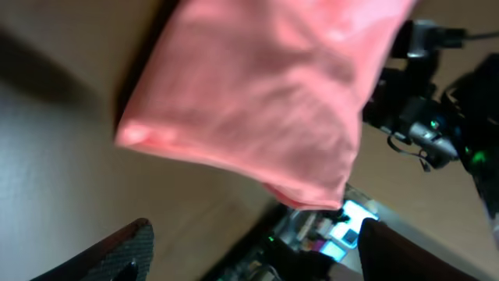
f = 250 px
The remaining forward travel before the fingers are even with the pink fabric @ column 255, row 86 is 0.040m.
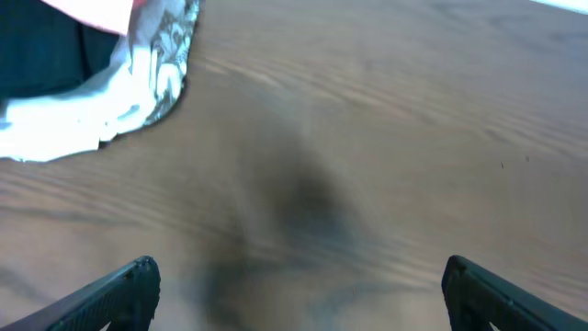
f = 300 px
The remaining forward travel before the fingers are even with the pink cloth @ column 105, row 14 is 0.155m.
